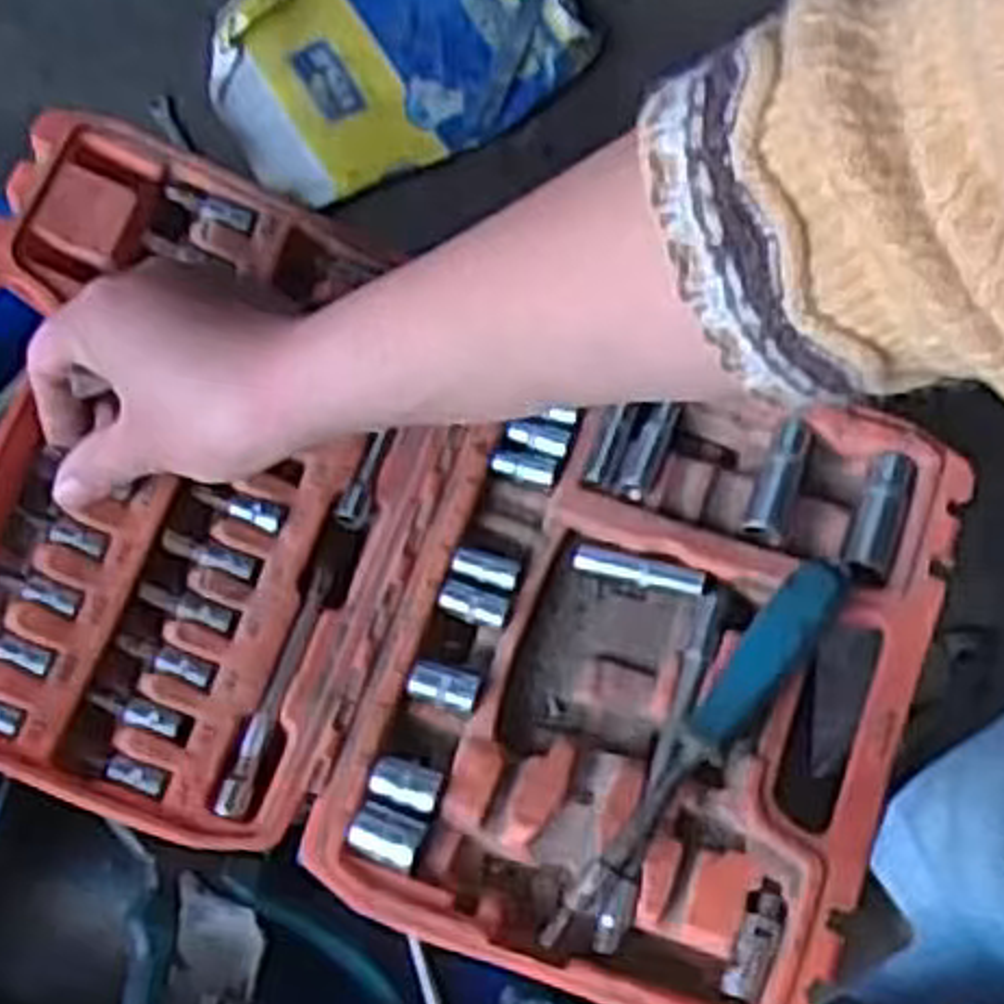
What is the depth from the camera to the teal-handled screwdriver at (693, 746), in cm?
53.6
